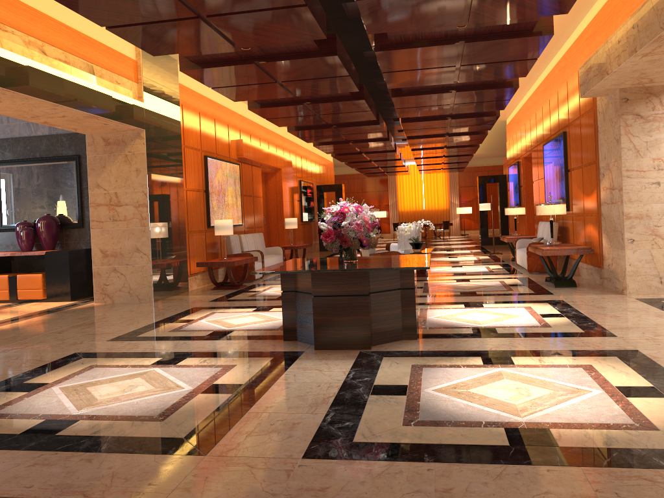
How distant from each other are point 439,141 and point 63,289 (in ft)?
35.6

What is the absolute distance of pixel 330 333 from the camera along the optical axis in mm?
5214

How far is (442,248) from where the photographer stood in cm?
2027

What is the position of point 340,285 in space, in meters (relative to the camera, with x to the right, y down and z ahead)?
(0.07, 0.54, 5.19)

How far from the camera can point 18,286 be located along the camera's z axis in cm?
984

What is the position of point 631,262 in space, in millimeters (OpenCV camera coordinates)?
(3949, 479, 7582)

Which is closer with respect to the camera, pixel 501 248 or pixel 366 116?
pixel 366 116

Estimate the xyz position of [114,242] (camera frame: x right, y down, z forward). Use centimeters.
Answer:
(-349, 27, 922)

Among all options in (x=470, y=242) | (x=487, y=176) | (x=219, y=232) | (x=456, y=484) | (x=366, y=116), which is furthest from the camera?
(x=470, y=242)

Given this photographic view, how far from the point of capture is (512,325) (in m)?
5.94

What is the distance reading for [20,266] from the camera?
422 inches

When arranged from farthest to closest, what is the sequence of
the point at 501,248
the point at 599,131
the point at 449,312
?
the point at 501,248, the point at 599,131, the point at 449,312

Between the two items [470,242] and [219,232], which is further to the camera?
[470,242]

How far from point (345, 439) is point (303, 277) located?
2.55m

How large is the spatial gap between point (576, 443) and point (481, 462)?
54cm

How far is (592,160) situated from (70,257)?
28.2 feet

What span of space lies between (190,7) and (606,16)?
224 inches

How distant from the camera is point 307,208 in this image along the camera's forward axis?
20.5 m

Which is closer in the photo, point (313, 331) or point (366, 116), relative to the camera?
point (313, 331)

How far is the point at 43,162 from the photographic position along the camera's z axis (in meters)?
10.6

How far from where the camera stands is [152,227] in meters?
9.17

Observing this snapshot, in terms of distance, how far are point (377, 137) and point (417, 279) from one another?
5.55 m

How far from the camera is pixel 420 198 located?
32.3 m
